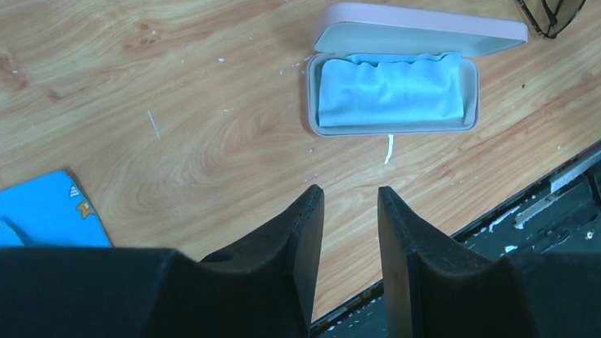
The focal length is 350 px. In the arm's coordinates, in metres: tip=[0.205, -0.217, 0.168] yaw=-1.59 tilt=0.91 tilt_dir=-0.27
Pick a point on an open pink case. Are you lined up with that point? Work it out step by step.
Open pink case: at (415, 31)
Spot straight below the gripper: (295, 165)
Offset right in the image ≈ 0.068 m
Offset up in the image ≈ 0.096 m
Image right, in the arm's axes = (cos(yaw), sin(yaw)) = (cos(-1.59), sin(-1.59)) = (-0.019, -1.000)
Image up, in the arm's axes = (-sin(yaw), cos(yaw)) = (1.000, -0.019)
Move = offset right · image right + offset up · image up = 0.068 · (-0.019, -1.000) + 0.096 · (1.000, -0.019) = (0.095, -0.070) m
Goal = tip + move = (0.205, -0.217) + (0.095, -0.070) = (0.300, -0.287) m
Length of the move = √(0.095² + (-0.070)²) = 0.118 m
Lined up (within 0.02 m)? 0.118 ≥ 0.02, so no
